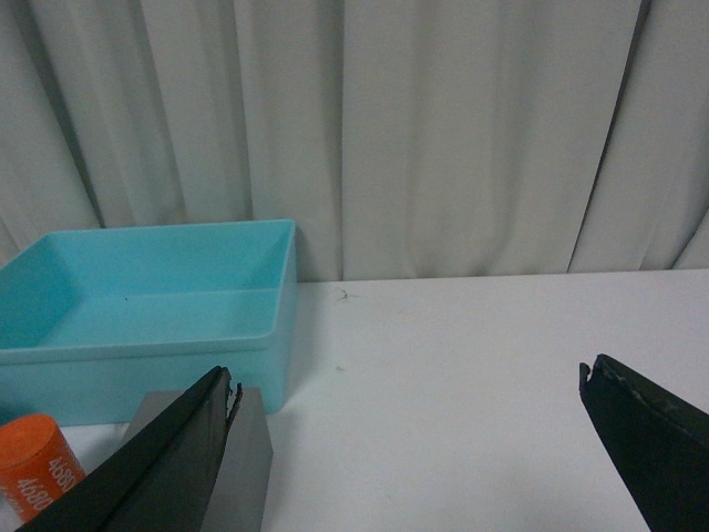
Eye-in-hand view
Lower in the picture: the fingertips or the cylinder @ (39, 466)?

The cylinder @ (39, 466).

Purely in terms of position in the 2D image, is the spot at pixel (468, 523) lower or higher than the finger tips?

Lower.

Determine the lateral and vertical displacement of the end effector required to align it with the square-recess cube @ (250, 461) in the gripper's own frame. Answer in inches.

3.2 in left / 7.9 in down.

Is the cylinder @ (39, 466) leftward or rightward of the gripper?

Left.

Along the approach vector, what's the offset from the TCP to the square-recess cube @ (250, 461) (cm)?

12.5 cm.

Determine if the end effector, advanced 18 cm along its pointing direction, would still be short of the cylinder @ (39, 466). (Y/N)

N.

